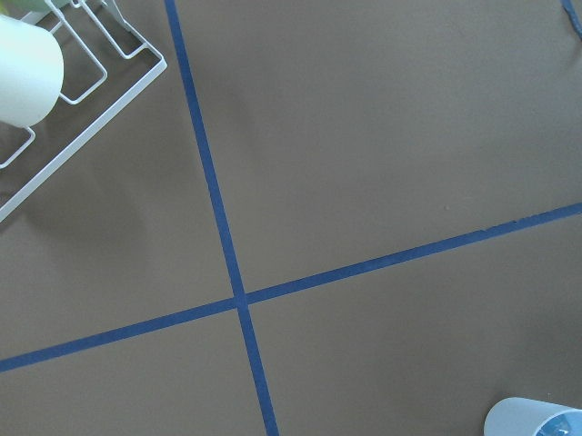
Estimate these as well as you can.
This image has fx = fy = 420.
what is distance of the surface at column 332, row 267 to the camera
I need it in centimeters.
Around 38.4 centimeters.
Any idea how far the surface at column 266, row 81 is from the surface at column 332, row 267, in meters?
Around 0.192 meters.
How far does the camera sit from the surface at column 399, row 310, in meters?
Around 0.379 meters.
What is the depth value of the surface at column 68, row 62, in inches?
Around 16.0 inches.
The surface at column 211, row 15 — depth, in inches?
Around 16.8 inches.
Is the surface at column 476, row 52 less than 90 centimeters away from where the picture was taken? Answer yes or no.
Yes.
